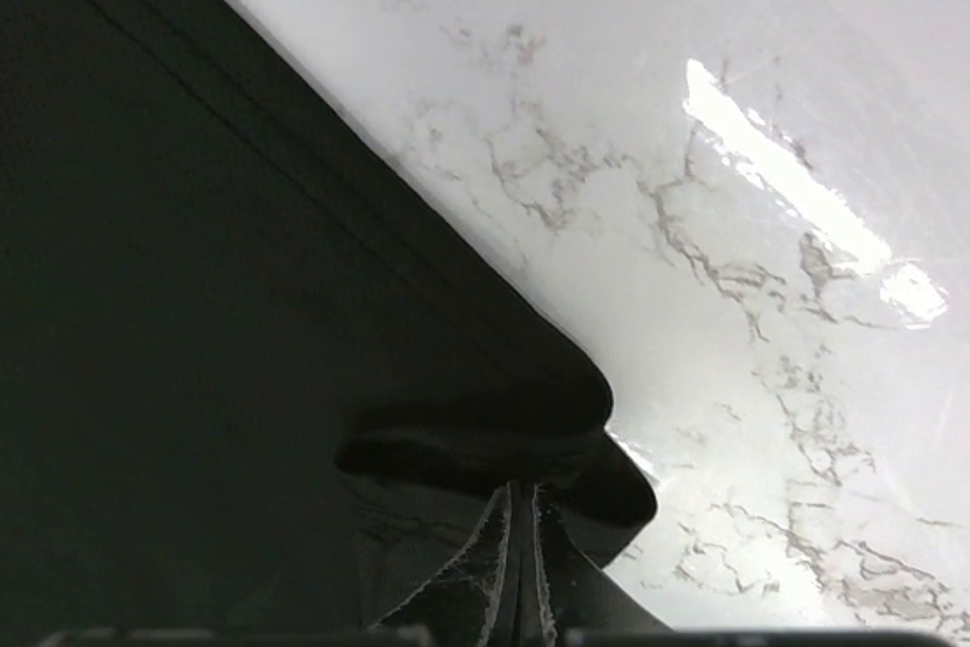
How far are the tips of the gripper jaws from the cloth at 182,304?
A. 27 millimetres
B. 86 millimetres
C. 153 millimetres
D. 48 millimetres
B. 86 millimetres
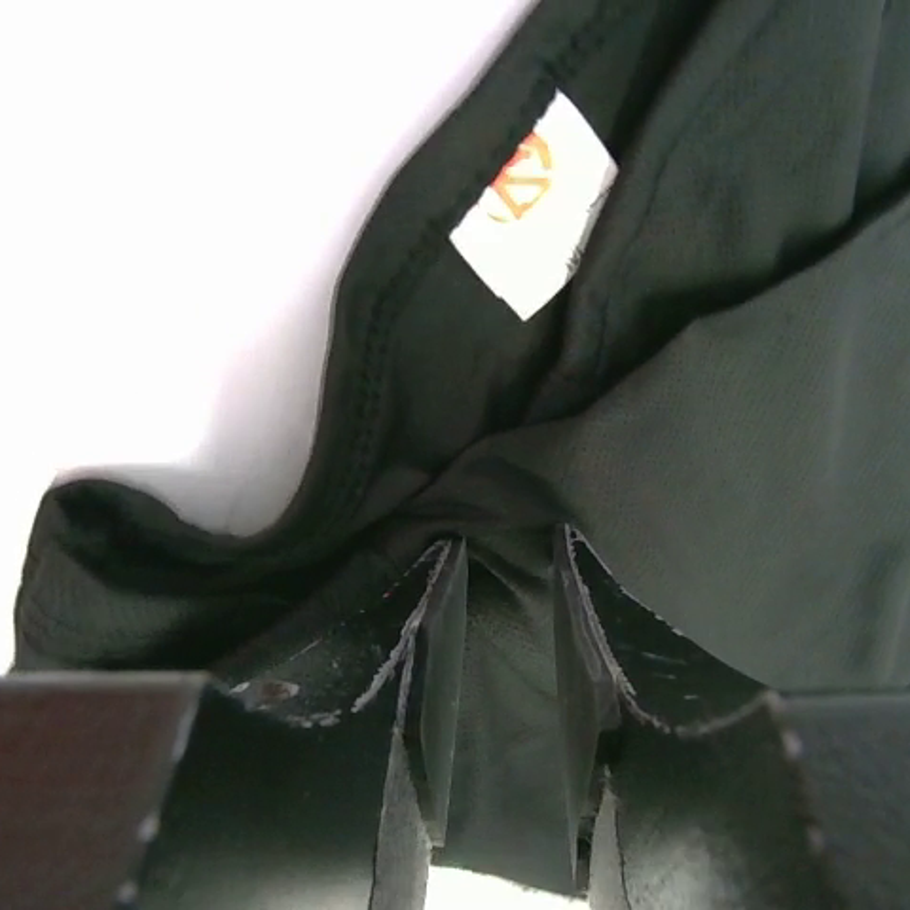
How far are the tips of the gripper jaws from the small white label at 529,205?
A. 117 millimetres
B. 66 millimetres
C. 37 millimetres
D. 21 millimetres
B. 66 millimetres
